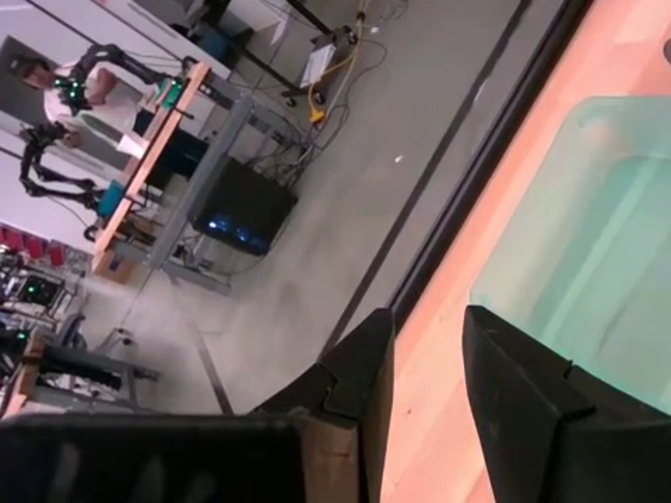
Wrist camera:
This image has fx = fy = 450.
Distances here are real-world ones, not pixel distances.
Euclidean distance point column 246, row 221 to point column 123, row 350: 2.35m
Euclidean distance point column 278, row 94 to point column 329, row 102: 0.67m
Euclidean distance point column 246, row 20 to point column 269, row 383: 3.93m
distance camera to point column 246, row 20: 4.75m
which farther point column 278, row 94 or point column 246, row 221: point column 278, row 94
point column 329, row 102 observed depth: 3.29m
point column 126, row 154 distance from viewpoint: 3.06m
